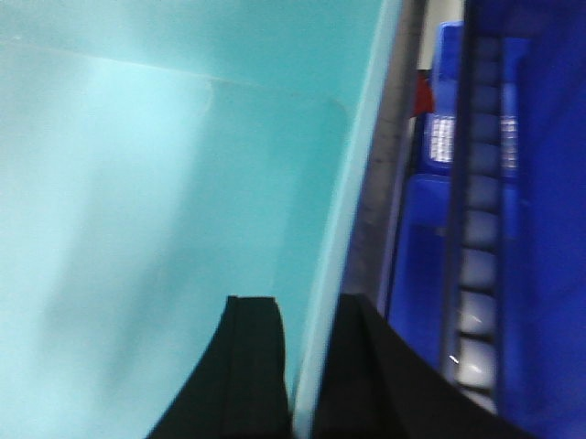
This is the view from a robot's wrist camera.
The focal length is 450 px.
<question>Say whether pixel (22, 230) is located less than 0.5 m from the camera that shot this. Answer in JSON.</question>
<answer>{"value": true}</answer>
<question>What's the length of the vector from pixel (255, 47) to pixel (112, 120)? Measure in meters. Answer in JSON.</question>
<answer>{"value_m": 0.076}</answer>
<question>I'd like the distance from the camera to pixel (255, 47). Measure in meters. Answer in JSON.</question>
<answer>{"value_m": 0.213}</answer>
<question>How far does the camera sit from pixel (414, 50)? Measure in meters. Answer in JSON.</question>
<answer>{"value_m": 0.412}</answer>
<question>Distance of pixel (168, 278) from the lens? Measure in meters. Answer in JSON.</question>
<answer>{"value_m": 0.206}</answer>
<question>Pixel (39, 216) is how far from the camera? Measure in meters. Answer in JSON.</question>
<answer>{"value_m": 0.206}</answer>
